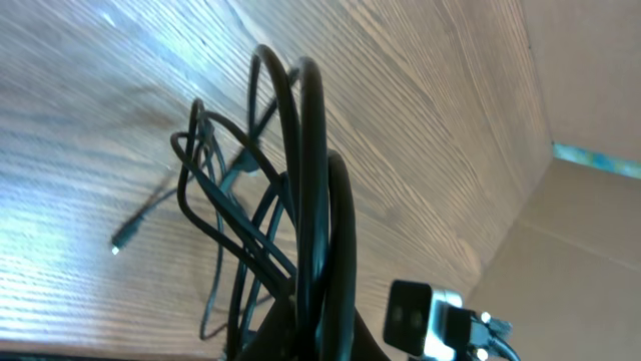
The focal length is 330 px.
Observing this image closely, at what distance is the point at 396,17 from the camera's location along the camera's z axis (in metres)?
0.413

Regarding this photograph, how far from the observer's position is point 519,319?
81.2 cm

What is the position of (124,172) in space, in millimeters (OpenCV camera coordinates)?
(-176, -7, 290)

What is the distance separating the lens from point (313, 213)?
0.067 m

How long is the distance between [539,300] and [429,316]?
2.667ft

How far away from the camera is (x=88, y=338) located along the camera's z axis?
0.320 meters

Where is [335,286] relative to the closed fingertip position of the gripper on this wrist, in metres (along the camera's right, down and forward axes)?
(0.004, -0.013, -0.033)

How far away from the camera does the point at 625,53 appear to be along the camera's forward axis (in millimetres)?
541

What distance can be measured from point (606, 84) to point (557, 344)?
1.891ft

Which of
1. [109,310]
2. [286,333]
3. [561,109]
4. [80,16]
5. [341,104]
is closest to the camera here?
[286,333]

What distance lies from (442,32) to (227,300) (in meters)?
0.474

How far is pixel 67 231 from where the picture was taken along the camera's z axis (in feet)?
0.914

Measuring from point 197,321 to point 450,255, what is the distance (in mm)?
562

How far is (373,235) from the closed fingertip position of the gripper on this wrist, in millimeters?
458

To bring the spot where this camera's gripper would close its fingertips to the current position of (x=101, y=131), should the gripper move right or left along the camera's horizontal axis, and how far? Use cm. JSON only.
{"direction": "left", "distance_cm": 18.2}

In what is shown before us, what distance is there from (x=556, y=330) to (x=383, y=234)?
1.824ft

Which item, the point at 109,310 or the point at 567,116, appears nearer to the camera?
the point at 109,310

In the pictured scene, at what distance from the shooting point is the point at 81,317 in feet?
1.017

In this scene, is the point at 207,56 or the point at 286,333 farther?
the point at 207,56

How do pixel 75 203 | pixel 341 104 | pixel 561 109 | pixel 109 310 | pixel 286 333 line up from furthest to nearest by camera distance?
pixel 561 109 → pixel 341 104 → pixel 109 310 → pixel 75 203 → pixel 286 333

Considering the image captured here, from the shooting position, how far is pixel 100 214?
0.949 ft

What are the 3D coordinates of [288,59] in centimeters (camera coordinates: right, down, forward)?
(-3.5, -12.9, 34.5)

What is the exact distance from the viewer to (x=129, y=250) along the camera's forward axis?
0.315m

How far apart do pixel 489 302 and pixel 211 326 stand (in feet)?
2.498

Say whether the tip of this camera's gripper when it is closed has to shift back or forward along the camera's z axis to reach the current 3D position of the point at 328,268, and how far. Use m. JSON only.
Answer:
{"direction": "back", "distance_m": 0.030}

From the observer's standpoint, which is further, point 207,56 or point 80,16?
point 207,56

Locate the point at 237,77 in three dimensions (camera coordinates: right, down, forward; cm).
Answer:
(-8.3, -10.2, 32.0)
